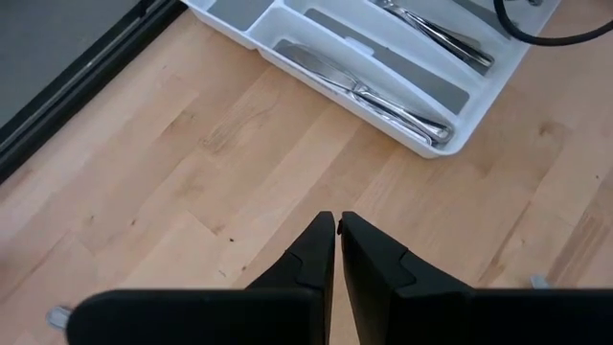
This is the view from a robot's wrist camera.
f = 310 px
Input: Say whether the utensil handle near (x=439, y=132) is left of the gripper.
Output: No
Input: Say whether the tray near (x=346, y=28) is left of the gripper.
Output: No
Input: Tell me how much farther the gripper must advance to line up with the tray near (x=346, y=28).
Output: Around 13.2 in
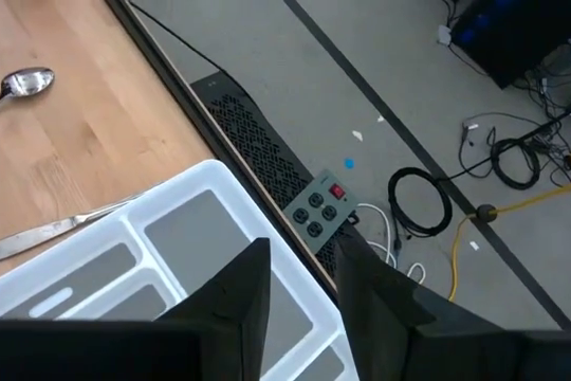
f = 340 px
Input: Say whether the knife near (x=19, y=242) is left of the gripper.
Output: Yes
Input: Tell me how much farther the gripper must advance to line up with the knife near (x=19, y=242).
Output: Around 8.7 in
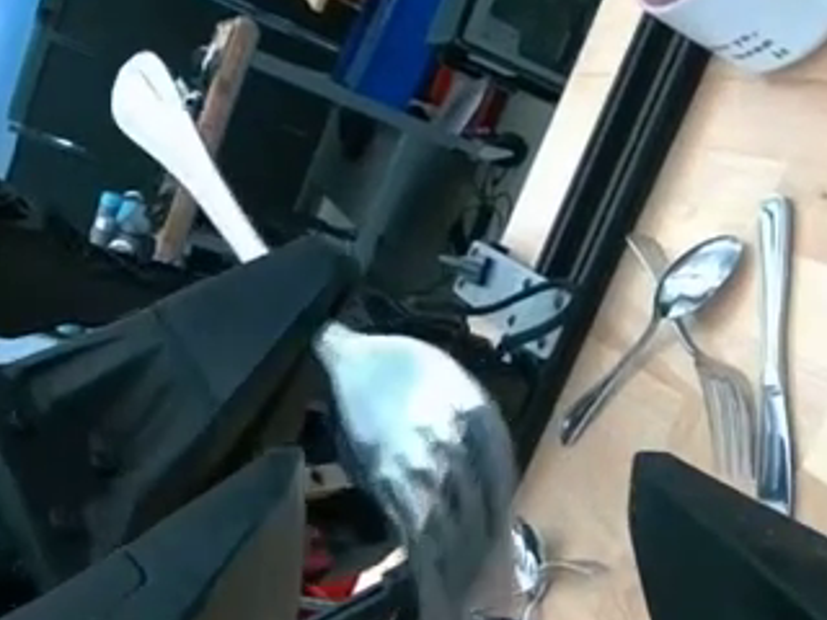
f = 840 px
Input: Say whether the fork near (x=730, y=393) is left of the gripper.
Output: No
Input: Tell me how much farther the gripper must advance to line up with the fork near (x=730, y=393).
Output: Around 12.2 in
